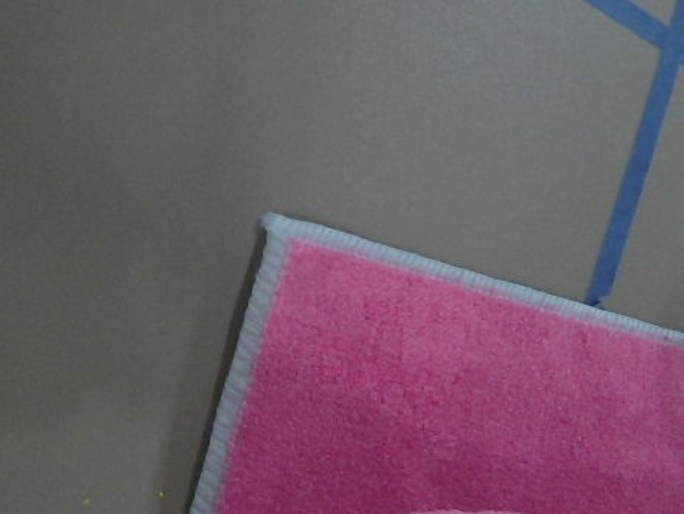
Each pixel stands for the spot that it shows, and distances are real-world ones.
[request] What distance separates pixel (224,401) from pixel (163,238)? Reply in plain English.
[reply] Between pixel (224,401) and pixel (163,238), the distance is 5.1 cm.
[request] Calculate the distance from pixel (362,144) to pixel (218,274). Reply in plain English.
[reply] Pixel (218,274) lies at a distance from pixel (362,144) of about 6.2 cm.
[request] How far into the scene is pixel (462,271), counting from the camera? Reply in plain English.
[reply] The distance between the camera and pixel (462,271) comes out to 23.3 cm.
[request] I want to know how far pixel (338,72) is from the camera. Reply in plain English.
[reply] The camera is separated from pixel (338,72) by 22.1 cm.
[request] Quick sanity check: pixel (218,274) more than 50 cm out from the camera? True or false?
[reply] false
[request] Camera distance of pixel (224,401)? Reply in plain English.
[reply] Along the camera's viewing axis, pixel (224,401) is 20.6 cm out.
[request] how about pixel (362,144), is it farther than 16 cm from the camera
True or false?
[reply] true
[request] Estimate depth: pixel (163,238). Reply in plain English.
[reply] From where the picture was taken, pixel (163,238) is about 20.4 cm away.
